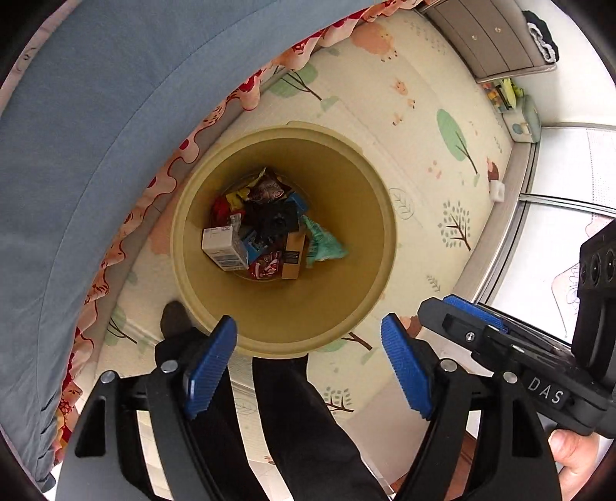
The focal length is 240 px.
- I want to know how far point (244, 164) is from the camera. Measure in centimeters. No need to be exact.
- Approx. 34 centimeters
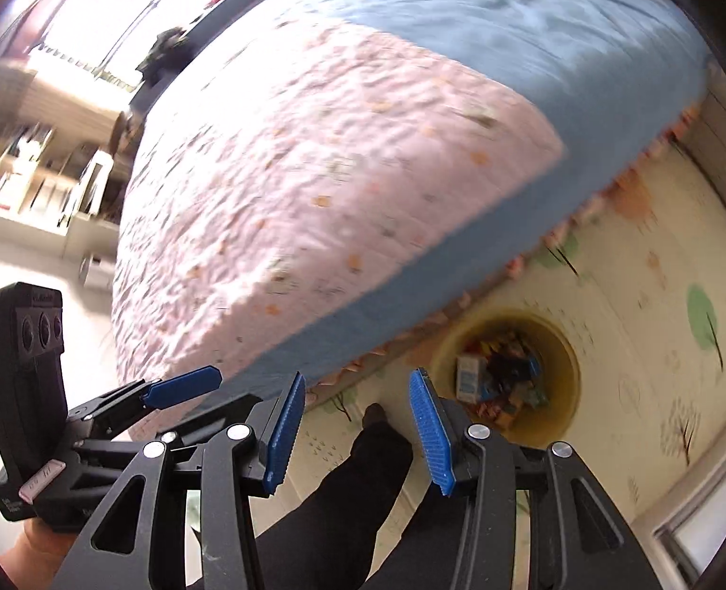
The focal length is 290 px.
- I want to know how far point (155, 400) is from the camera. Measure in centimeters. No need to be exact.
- Approx. 15 centimeters
